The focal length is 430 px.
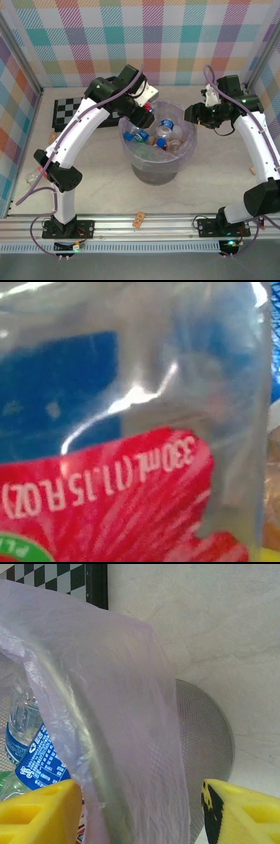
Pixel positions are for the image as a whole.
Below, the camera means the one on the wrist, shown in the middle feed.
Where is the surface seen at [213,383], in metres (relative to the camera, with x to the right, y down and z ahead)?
(0.010, -0.006, 0.064)

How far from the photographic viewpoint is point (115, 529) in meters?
0.057

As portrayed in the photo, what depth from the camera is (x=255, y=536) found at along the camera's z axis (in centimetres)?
6.9

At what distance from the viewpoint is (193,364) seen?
63mm

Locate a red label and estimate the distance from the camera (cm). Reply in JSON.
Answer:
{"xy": [75, 468], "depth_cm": 5.4}

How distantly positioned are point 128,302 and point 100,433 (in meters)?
0.020

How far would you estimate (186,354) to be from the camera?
0.063m

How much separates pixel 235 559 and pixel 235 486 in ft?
0.036

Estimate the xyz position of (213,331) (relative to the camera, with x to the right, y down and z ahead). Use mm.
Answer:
(11, -14, 65)

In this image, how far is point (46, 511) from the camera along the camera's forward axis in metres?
0.054

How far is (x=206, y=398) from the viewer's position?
0.063m

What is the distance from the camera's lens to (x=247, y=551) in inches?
2.66

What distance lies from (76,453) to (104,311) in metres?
0.021

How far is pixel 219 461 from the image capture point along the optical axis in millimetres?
62
